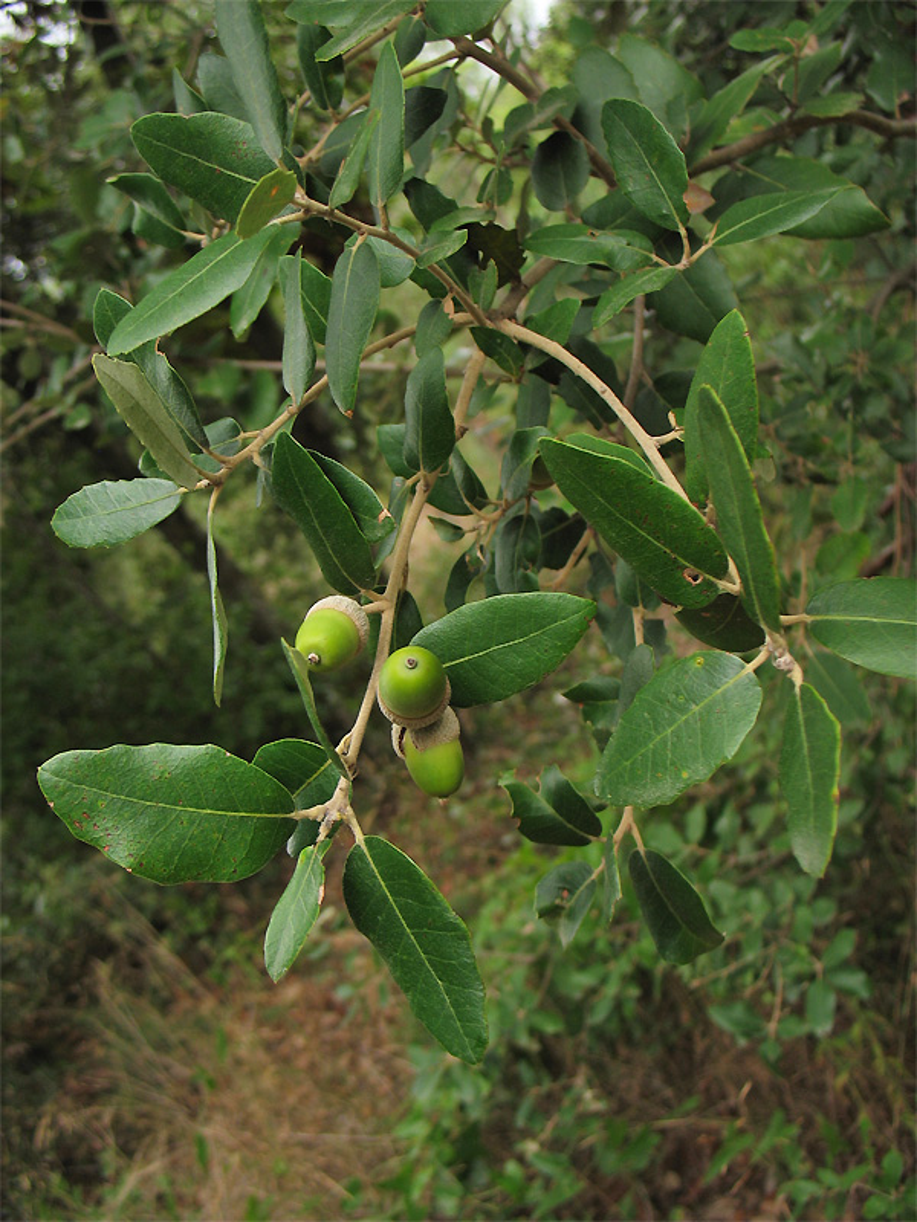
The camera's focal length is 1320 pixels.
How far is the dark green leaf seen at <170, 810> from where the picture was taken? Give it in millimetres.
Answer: 236
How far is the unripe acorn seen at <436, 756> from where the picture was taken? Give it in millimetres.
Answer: 262
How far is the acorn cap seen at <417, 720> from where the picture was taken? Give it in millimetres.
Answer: 253
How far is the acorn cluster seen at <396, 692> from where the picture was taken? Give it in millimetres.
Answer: 245
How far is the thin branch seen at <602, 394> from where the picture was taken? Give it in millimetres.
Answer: 260
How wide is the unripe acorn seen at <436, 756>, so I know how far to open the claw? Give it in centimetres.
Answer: 1.2
